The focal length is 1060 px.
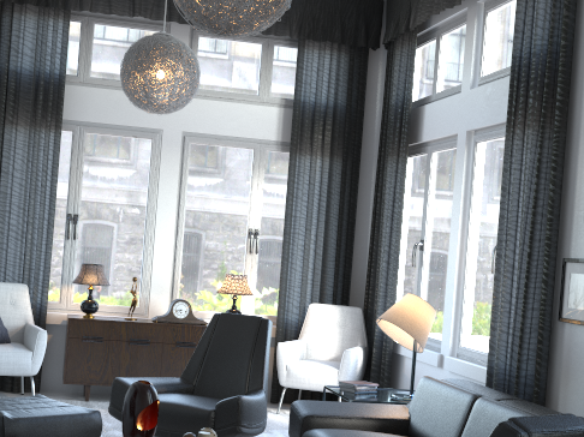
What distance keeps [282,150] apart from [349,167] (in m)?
0.55

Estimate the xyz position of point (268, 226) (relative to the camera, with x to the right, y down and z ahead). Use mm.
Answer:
(-188, 64, 8537)

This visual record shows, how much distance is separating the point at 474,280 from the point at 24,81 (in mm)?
3656

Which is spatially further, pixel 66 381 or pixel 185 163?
pixel 185 163

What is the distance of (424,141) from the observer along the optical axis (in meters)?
7.76

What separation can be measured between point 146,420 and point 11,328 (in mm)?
3552

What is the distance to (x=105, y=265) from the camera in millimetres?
8240

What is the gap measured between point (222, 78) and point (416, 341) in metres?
3.23

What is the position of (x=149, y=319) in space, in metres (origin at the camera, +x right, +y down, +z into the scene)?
(-1.08, 0.77, 8.08)

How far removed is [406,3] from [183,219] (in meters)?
2.37

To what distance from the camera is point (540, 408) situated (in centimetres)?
457

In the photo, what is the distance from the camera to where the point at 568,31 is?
5566mm

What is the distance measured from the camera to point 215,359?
20.2ft

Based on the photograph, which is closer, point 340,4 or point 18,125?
point 18,125

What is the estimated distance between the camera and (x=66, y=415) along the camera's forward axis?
498cm

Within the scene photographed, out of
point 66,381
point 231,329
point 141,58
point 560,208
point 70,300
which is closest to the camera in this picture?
point 560,208

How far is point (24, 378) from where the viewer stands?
26.1ft

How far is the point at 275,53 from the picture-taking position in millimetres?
8570

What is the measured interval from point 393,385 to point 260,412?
250 centimetres

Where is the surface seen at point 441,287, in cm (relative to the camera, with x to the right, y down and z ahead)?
(103, 48, 734)

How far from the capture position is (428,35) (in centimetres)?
801

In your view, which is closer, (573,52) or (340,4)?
(573,52)

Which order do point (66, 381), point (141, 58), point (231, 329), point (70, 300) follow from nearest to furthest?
1. point (231, 329)
2. point (141, 58)
3. point (66, 381)
4. point (70, 300)
